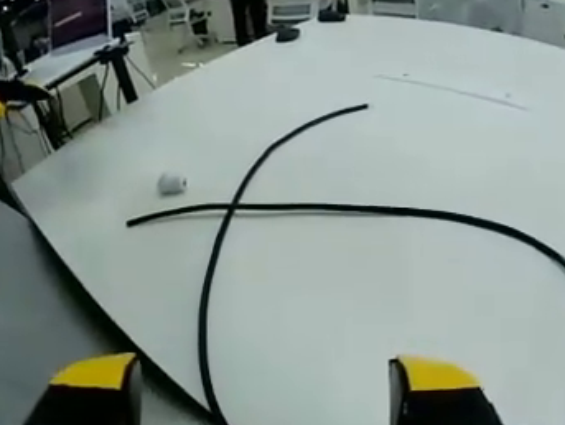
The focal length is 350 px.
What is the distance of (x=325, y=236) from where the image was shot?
31.5 centimetres

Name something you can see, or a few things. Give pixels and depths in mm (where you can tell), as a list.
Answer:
- gland [170,183]: 403 mm
- cable [236,205]

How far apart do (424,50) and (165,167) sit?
2.083 feet

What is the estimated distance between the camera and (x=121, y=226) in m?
0.372

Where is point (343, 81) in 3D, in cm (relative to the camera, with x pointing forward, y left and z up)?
(59.4, -11.2, 23.7)

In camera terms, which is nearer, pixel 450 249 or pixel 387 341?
pixel 387 341

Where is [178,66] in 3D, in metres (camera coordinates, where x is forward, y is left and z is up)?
(3.709, 1.212, 1.717)

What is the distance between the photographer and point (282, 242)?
0.317 meters

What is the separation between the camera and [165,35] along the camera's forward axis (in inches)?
172.53

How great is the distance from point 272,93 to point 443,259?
441mm

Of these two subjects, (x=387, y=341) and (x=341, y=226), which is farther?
(x=341, y=226)

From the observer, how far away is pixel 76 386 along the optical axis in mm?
80

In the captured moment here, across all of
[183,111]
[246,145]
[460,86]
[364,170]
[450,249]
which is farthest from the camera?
[183,111]

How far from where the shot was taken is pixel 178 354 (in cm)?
24.2

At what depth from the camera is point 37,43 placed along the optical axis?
3893 millimetres

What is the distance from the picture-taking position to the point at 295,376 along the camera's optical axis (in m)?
0.219

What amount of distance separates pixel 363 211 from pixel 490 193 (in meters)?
0.143
